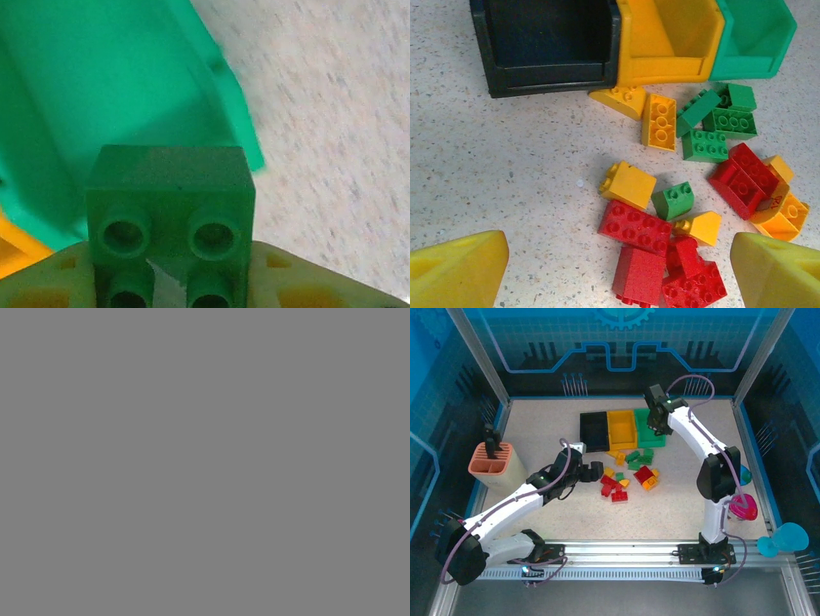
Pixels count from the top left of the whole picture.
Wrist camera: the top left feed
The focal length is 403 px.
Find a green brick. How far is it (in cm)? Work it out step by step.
Location: (168, 218)
Endpoints: (90, 253), (250, 253)
Apparent span = 250 − 90 = 160 px
Real span ≈ 3.1 cm
Distance = focal length × real span / apparent span = 403 × 3.1 / 160 = 7.8 cm
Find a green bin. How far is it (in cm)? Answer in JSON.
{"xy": [74, 62], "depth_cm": 26.0}
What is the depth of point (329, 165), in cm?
24.6
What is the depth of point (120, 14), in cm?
25.8
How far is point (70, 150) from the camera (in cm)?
25.8
